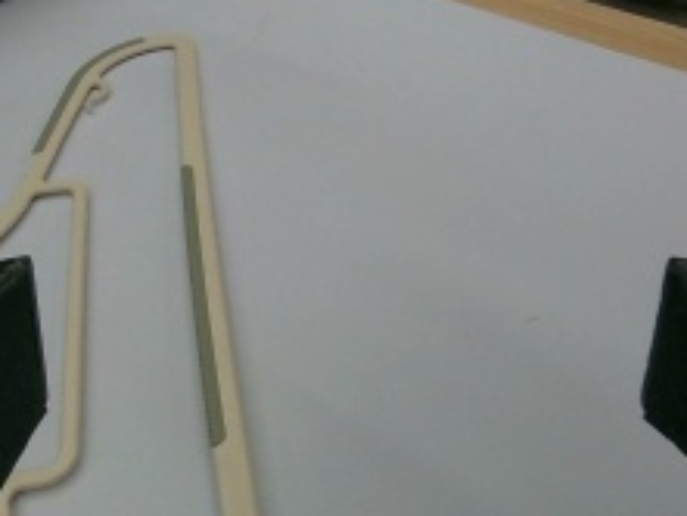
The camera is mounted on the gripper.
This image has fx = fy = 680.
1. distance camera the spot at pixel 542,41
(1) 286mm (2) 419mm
2
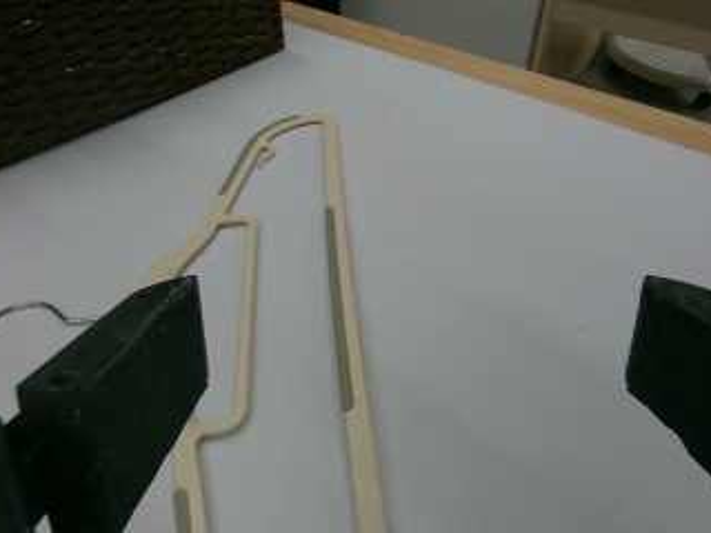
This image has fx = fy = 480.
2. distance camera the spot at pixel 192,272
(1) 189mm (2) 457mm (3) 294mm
3
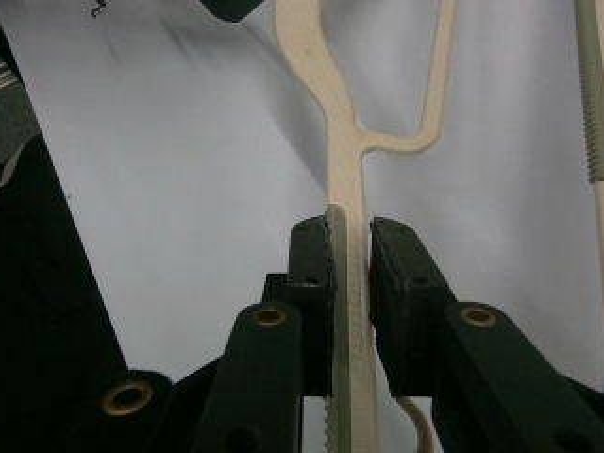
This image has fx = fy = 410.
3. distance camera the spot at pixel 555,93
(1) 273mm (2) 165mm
2
